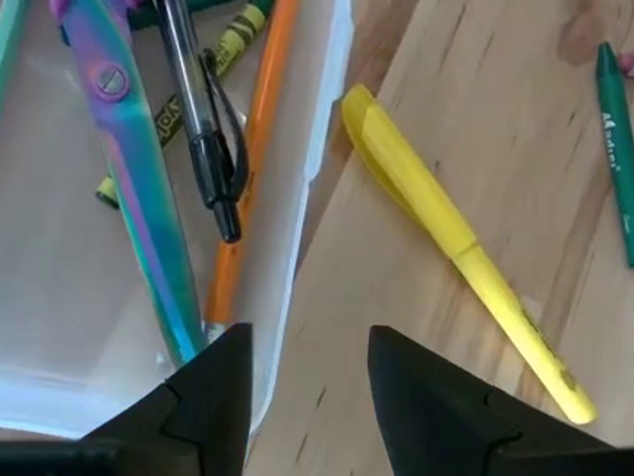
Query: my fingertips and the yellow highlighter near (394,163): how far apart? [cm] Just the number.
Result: 7.3
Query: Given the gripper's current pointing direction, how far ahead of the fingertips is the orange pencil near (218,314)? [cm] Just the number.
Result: 3.3
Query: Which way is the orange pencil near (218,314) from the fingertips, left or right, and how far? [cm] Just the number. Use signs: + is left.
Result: 2.7
